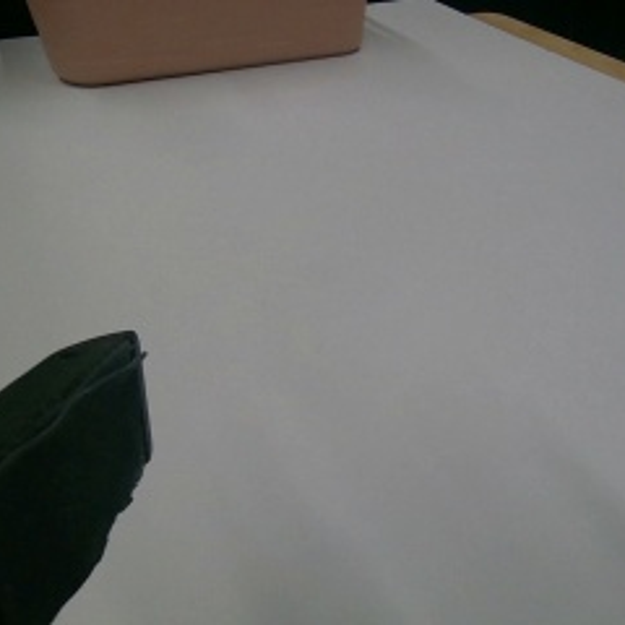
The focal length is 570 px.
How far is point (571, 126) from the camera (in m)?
0.39
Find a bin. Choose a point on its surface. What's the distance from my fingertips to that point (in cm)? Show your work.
Where the fingertips would meet: at (416, 345), depth ~ 11.2 cm
Bin: at (199, 32), depth ~ 41.1 cm
Ahead = object depth - fingertip depth = 41.1 - 11.2 = 29.9 cm
Right of the fingertips ~ -13.5 cm
Down from the fingertips ~ -21.1 cm
Total distance = sqrt(ahead**2 + right**2 + down**2) = sqrt(29.9**2 + (-13.5)**2 + (-21.1)**2) = 39.0 cm
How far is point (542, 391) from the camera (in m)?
0.20
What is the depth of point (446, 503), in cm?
16.6
